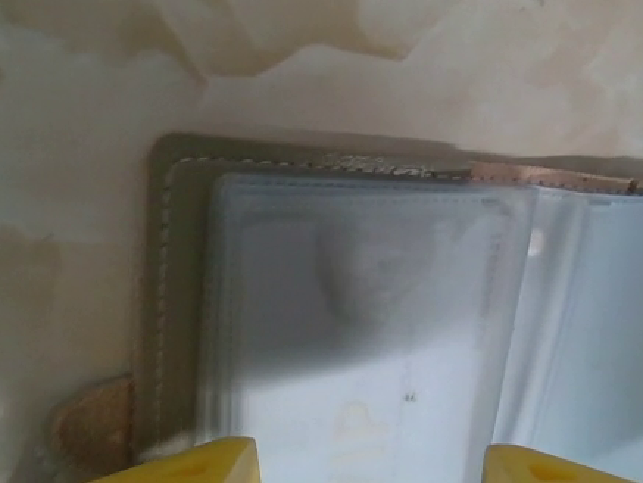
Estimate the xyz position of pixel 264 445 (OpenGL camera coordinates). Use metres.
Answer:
(-0.011, -0.038, -0.107)

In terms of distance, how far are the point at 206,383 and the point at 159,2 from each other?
6.1cm

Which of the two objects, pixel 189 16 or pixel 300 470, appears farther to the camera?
pixel 300 470

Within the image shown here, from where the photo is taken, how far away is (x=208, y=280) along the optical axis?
0.097m

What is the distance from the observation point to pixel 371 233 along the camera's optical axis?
0.336ft

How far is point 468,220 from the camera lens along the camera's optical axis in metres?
0.110

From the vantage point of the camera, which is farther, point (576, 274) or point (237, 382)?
point (576, 274)

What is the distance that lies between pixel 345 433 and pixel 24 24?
86mm

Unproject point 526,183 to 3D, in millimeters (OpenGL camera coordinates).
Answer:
(43, 12, -118)

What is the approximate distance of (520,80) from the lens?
0.112 metres

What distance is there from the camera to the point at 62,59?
0.272 feet

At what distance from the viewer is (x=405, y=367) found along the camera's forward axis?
0.371ft

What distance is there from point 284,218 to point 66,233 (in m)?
0.033

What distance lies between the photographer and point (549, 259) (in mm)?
121

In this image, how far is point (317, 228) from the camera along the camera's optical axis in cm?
9.9

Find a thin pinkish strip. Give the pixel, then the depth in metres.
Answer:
[539, 173], 0.120 metres

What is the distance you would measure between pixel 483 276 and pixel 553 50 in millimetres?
47

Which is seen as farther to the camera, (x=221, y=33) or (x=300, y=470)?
(x=300, y=470)
